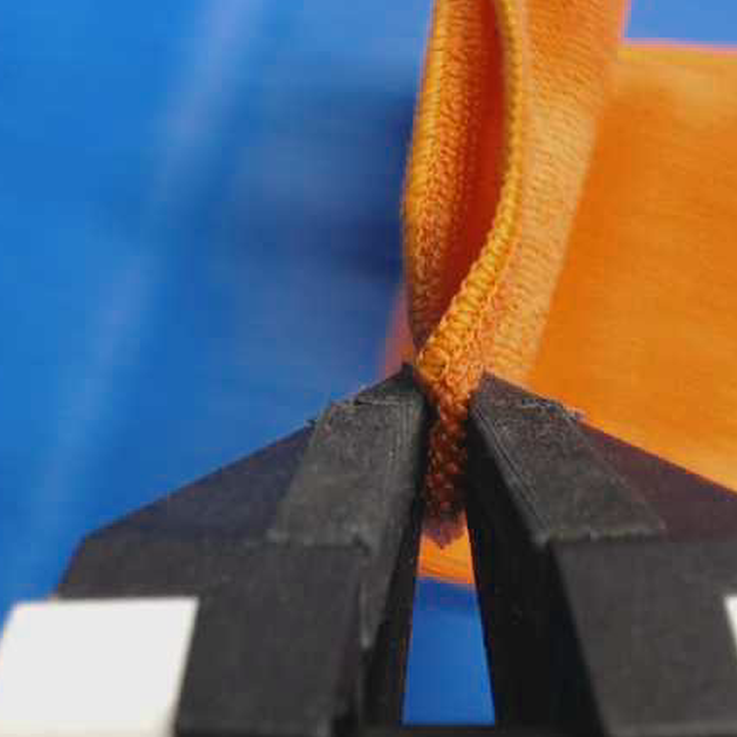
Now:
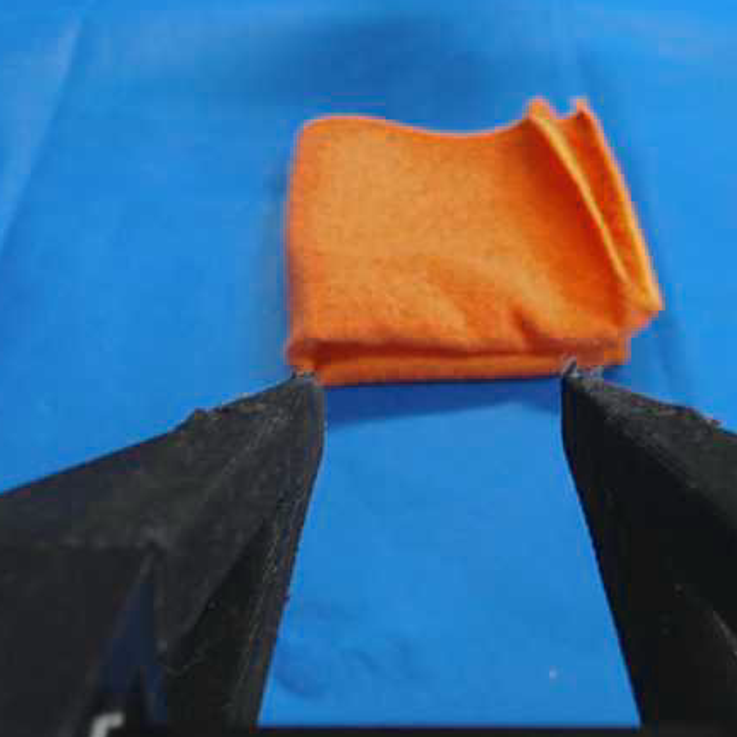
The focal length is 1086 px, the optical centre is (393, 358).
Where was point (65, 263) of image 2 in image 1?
[274, 273]
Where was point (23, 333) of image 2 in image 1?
[196, 426]
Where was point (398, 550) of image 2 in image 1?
out of view
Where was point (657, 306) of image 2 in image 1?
out of view
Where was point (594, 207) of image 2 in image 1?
out of view
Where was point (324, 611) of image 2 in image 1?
out of view
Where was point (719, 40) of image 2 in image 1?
out of view
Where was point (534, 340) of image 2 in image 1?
out of view
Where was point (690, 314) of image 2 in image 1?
out of view
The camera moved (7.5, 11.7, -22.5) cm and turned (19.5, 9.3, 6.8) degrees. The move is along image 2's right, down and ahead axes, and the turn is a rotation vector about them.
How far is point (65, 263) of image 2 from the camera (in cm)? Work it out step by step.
Match in image 1: (274, 273)
Lens distortion: small
Corrected for the turn = (274, 273) rotated by (-19.5, -9.3, -6.8) degrees = (95, 680)
Shift in y = 680 − 263 = 417 px
Pixels from centre = 680 − 358 = 322 px
Depth = (focal length × move down − pixels from centre × move ahead) ÷ shift = (1086 × 11.7 − 322 × (-22.5)) ÷ 417 = (12706.2 − (-7245)) ÷ 417 = 19951.2 ÷ 417 = 47.8 cm
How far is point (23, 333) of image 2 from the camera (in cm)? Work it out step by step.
Match in image 1: (196, 426)
Lens distortion: small
Corrected for the turn = (196, 426) rotated by (-19.5, -9.3, -6.8) degrees = (13, 873)
Shift in y = 873 − 333 = 540 px
Pixels from centre = 873 − 358 = 515 px
Depth = (focal length × move down − pixels from centre × move ahead) ÷ shift = (1086 × 11.7 − 515 × (-22.5)) ÷ 540 = (12706.2 − (-11587.5)) ÷ 540 = 24293.7 ÷ 540 = 45.0 cm
